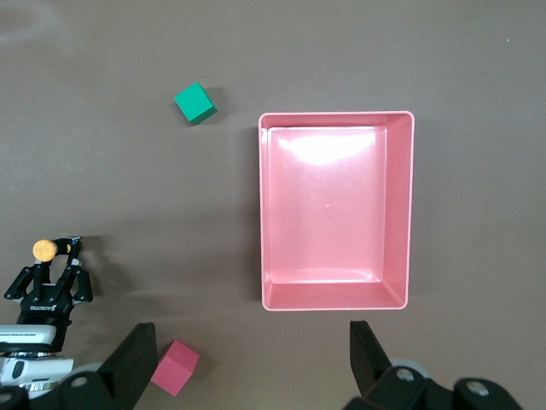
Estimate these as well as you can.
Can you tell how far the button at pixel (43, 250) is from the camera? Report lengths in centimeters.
54.0cm

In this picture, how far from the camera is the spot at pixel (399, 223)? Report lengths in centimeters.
56.3cm

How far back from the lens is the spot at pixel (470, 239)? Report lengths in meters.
0.629m

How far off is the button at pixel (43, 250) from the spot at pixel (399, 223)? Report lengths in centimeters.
59.8cm

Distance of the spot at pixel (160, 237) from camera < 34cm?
No

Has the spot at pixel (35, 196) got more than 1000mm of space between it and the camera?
No

